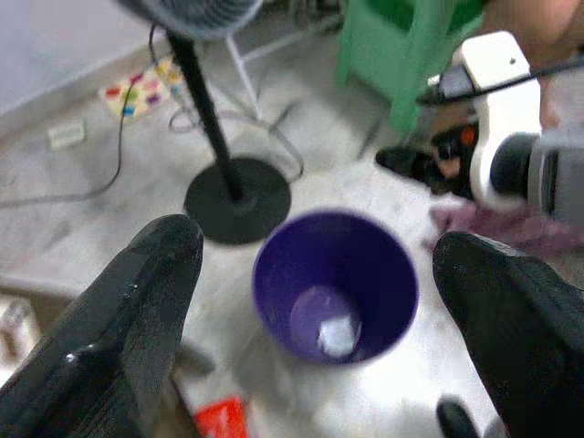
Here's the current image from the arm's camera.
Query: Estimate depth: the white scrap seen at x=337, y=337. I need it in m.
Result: 0.828
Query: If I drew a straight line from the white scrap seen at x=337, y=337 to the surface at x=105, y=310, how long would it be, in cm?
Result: 81.7
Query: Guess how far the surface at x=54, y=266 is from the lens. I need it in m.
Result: 0.927
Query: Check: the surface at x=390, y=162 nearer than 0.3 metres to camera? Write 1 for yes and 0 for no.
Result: 0
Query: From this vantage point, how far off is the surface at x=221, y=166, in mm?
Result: 874
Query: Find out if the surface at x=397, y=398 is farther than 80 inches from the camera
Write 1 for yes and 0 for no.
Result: 0
